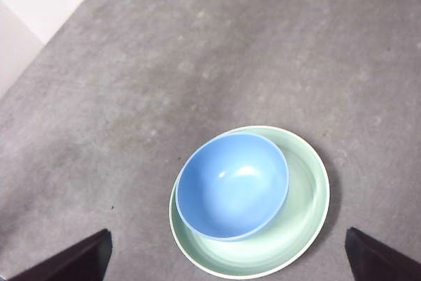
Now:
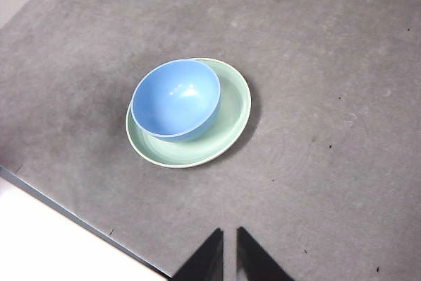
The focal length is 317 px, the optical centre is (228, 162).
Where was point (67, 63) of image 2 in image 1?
[44, 141]
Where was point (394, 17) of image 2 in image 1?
[371, 39]
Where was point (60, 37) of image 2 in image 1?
[39, 116]
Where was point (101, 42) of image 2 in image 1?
[77, 115]
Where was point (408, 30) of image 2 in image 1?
[388, 49]
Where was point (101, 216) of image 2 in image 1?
out of view
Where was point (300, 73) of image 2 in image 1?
[278, 114]
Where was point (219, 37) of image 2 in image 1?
[191, 90]
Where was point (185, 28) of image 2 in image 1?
[157, 87]
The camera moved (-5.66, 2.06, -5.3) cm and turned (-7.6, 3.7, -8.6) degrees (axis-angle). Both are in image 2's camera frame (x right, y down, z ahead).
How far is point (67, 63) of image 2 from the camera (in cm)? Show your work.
Same point in image 1: (44, 141)
Lens distortion: small
Corrected for the turn = (44, 141) rotated by (7.6, -3.7, 8.6) degrees = (20, 66)
Disparity in x = 20 − 67 = -47 px
Pixels from centre = 20 − 228 = -208 px
Depth = (focal length × move right − pixels from centre × move ahead) / disparity = (317 × (-5.66) − (-208) × (-5.3)) / (-47) = (-1794.22 − 1102.4) / (-47) = -2896.62 / (-47) = 61.6 cm
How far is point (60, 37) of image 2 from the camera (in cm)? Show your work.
Same point in image 1: (39, 116)
Lens distortion: small
Corrected for the turn = (39, 116) rotated by (7.6, -3.7, 8.6) degrees = (16, 37)
Disparity in x = 16 − 60 = -44 px
Pixels from centre = 16 − 228 = -212 px
Depth = (focal length × move right − pixels from centre × move ahead) / disparity = (317 × (-5.66) − (-212) × (-5.3)) / (-44) = (-1794.22 − 1123.6) / (-44) = -2917.82 / (-44) = 66.3 cm
